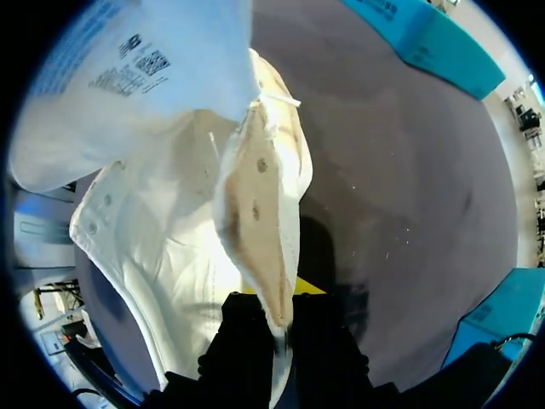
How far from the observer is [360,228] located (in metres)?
0.143

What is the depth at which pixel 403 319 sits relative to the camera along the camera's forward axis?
0.421ft

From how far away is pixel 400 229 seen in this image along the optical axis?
0.463 ft

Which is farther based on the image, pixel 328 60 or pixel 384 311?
pixel 328 60

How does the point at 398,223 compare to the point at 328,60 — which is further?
the point at 328,60

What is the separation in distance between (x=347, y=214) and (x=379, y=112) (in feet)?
0.408

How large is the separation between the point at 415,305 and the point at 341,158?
0.561 ft

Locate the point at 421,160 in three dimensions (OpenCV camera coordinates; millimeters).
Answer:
(151, -53, 149)

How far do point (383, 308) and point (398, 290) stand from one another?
23mm

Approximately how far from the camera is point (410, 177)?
0.147 meters

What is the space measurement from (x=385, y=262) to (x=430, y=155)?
13.5cm

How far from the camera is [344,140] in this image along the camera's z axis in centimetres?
15.3

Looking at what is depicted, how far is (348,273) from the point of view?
0.455 feet

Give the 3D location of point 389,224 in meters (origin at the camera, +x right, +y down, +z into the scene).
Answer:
(0.095, 0.014, 0.142)

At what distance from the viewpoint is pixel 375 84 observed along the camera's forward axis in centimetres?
16.3

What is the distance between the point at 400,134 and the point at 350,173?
85 mm

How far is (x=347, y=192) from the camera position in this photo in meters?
0.147

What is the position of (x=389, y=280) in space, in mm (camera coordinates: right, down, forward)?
(97, 66, 135)

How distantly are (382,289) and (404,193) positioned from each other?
93 mm

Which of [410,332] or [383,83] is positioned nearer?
[410,332]

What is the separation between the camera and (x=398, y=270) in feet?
0.447
